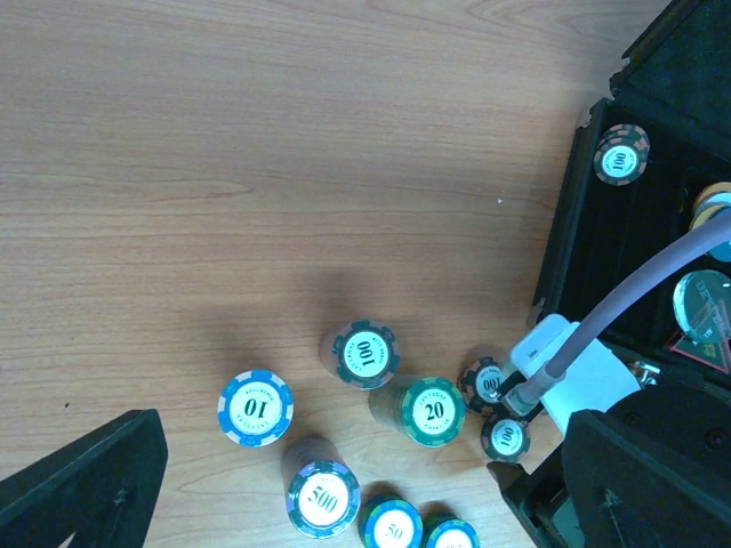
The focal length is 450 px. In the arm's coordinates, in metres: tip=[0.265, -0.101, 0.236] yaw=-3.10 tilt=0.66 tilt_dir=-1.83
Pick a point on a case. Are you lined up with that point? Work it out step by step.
Case: pixel (671, 90)
Where the gripper would land if lowered vertically: (292, 386)
Error right in the picture ≈ 0.299 m
Error up in the picture ≈ 0.234 m
Picture right, in the arm's axes = (cos(yaw), sin(yaw)) = (cos(-3.10), sin(-3.10)) = (-0.999, -0.042)
Picture up, in the arm's axes = (-sin(yaw), cos(yaw)) = (0.042, -0.999)
Move = error right × picture right + error up × picture up = 0.299 × (-0.999, -0.042) + 0.234 × (0.042, -0.999) = (-0.289, -0.246) m
Target = tip + move = (0.265, -0.101) + (-0.289, -0.246) = (-0.024, -0.347) m
Distance to move = √((-0.289)² + (-0.246)²) = 0.380 m
Lined up (within 0.02 m)? 0.380 ≥ 0.02, so no
